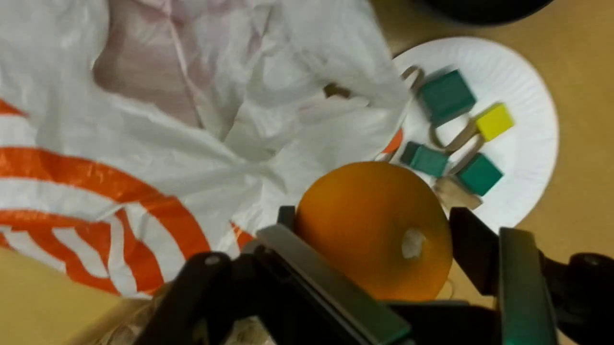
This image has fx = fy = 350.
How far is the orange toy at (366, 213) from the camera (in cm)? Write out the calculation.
Physical span ≈ 7.1 cm
Endpoints: (321, 178), (447, 277)
Span in pixels = √((447 − 321)² + (277 − 178)²) = 160 px
Distance from the camera = focal length × physical span ÷ span in pixels = 350 × 7.1 ÷ 160 = 15.5 cm
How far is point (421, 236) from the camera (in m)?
0.151
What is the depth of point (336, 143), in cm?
28.4
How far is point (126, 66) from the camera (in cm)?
34.5
